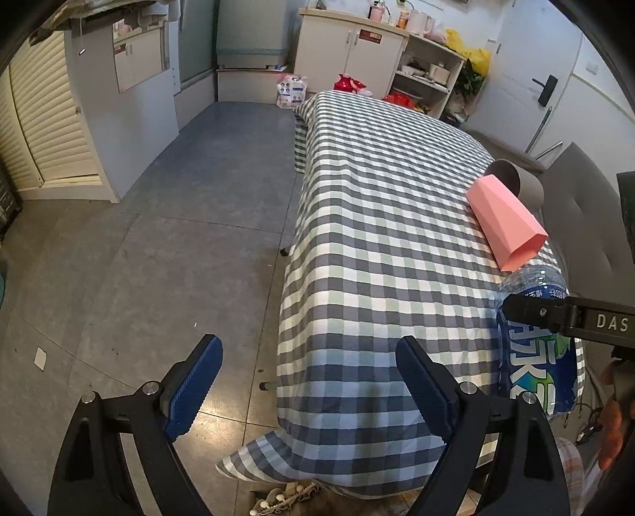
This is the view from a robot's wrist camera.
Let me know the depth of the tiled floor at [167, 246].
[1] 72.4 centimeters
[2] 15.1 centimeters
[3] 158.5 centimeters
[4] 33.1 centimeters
[1]

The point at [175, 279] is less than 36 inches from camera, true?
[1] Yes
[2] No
[1]

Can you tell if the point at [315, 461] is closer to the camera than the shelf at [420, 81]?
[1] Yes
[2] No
[1]

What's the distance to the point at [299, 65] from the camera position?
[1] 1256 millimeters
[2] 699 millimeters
[1]

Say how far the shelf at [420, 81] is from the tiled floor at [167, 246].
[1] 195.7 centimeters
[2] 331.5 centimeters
[1]

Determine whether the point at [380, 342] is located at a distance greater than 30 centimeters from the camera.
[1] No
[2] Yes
[1]

